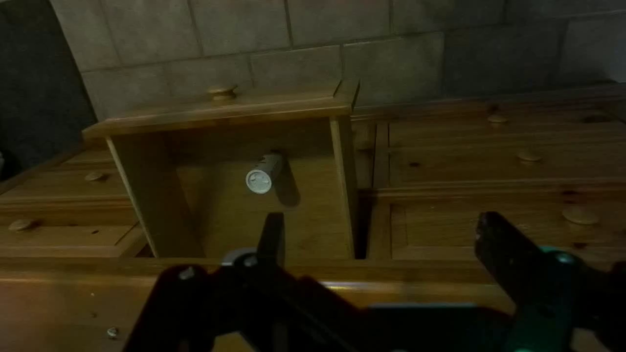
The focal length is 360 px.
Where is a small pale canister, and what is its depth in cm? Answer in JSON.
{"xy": [263, 174], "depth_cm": 53.4}
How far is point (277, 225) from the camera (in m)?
0.144
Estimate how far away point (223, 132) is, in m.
0.599
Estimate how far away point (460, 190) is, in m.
0.615
